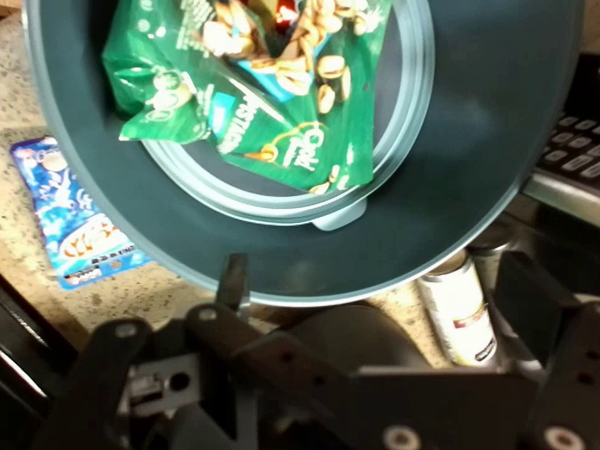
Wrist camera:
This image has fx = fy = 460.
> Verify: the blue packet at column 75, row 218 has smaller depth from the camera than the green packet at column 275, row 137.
no
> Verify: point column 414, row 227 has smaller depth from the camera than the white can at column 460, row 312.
yes
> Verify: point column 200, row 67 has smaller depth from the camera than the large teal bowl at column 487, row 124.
yes
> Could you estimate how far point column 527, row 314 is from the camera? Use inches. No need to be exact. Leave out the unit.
6
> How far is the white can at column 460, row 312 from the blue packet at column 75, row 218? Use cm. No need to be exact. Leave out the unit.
35
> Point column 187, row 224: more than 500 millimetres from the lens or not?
no
